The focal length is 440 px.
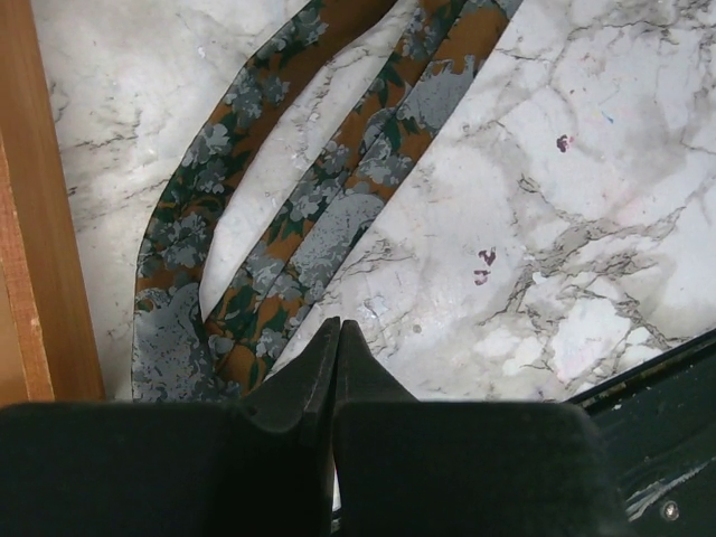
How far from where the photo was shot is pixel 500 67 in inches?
9.10

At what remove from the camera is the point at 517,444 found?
31mm

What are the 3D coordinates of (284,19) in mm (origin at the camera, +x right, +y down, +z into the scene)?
(-35, -116, 199)

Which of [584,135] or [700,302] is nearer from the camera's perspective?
[584,135]

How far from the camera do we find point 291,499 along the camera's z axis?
5.8 centimetres

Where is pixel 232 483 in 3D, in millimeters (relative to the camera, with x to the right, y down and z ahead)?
(-11, 18, 38)

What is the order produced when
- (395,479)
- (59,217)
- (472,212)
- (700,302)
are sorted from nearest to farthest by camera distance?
(395,479) → (59,217) → (472,212) → (700,302)

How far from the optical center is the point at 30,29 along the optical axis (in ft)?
0.545

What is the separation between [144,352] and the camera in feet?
0.600

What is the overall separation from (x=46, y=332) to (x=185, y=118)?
0.103 meters

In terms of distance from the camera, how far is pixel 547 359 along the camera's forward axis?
0.799ft

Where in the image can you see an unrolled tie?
[336, 213]

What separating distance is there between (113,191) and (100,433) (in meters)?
0.176

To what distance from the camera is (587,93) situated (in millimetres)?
247

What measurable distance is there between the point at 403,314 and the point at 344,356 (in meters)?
0.113

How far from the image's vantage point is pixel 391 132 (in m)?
0.211

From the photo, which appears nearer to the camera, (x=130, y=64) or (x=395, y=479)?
(x=395, y=479)

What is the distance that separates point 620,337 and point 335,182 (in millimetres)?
191
